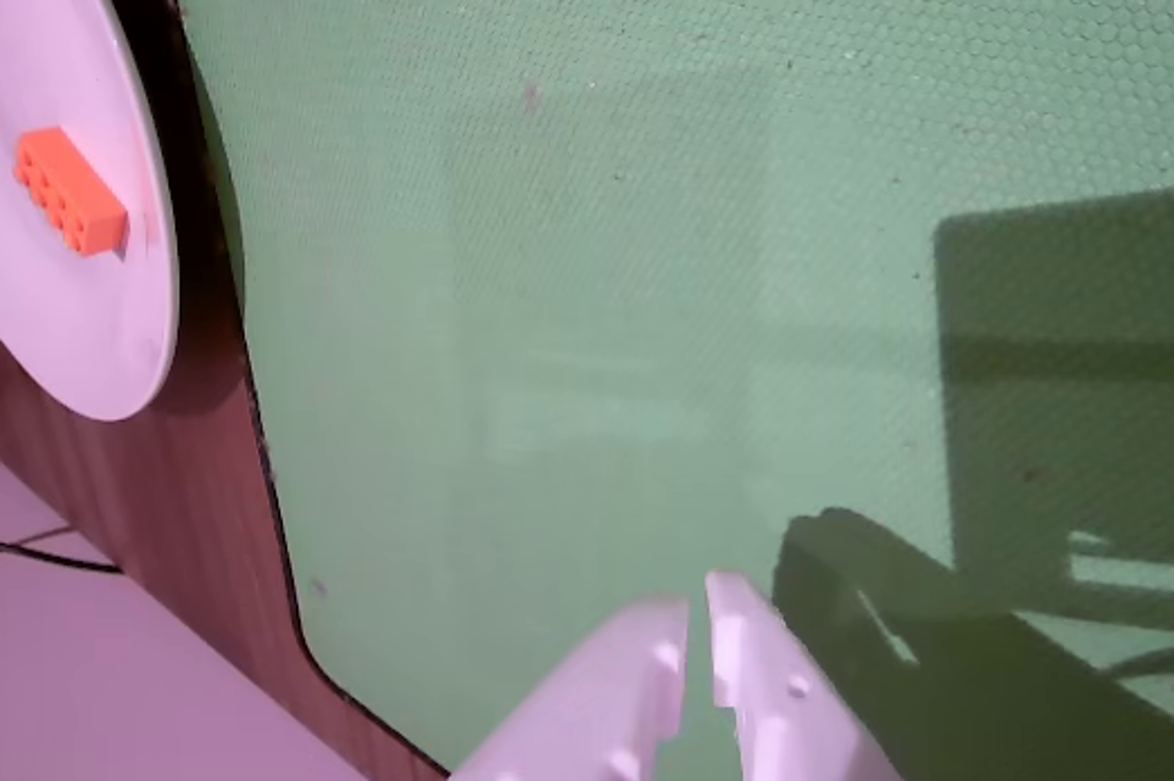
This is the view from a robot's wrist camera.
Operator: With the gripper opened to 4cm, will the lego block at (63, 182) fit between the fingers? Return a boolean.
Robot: True
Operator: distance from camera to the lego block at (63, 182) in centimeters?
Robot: 22.4cm.
